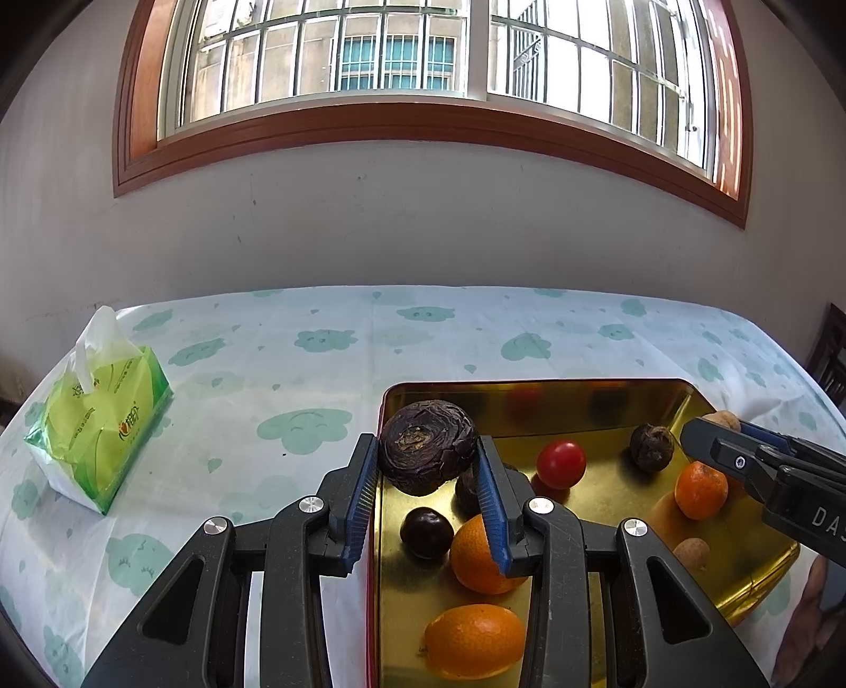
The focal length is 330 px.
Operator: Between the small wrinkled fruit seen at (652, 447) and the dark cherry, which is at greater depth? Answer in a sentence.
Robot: Seen from the camera, of the small wrinkled fruit seen at (652, 447) and the dark cherry the further one is the small wrinkled fruit.
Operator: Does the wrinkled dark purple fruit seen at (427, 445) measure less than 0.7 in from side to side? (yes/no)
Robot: No.
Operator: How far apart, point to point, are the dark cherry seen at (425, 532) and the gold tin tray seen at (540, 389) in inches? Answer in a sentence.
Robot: From the dark cherry to the gold tin tray it is 4.4 in.
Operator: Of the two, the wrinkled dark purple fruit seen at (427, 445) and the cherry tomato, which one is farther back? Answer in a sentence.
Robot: Depth comparison of the wrinkled dark purple fruit seen at (427, 445) and the cherry tomato: the farther is the cherry tomato.
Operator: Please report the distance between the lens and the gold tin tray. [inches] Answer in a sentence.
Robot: The distance between the camera and the gold tin tray comes out to 7.6 in.
